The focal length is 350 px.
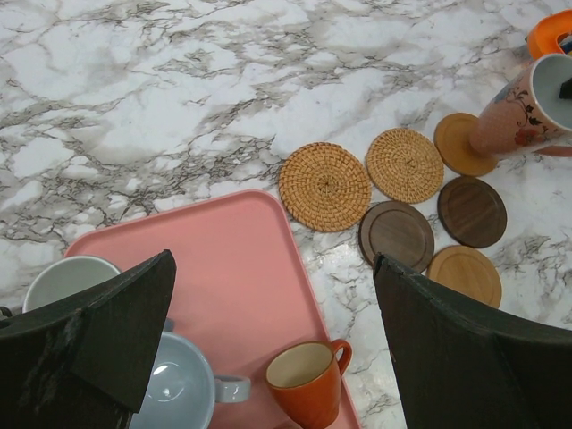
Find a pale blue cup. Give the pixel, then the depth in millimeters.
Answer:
(179, 393), 281 millimeters

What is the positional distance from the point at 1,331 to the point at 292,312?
298 millimetres

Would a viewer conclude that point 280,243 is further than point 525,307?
No

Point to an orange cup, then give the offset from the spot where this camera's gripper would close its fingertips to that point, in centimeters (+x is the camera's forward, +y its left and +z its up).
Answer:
[304, 380], offset (14.9, -2.0, -12.0)

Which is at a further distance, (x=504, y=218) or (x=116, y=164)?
(x=504, y=218)

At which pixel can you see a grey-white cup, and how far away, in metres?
(67,281), 0.268 metres

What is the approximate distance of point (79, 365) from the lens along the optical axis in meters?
0.08

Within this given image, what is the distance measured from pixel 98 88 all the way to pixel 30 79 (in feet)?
0.23

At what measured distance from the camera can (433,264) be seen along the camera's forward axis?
38.9 cm

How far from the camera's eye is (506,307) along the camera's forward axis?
396mm

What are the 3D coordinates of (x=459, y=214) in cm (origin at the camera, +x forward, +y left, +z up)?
(41.4, -20.4, 0.5)

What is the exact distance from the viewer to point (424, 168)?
1.395 feet

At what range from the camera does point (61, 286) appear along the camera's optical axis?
0.27 meters

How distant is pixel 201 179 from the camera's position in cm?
38.1

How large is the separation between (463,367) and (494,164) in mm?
444

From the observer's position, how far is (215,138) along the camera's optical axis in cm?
39.8

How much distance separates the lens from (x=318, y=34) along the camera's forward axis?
0.47 meters

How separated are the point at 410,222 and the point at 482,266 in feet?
0.32

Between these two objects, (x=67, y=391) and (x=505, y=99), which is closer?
(x=67, y=391)

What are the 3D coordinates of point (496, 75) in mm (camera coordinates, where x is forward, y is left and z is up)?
(498, -299, 206)
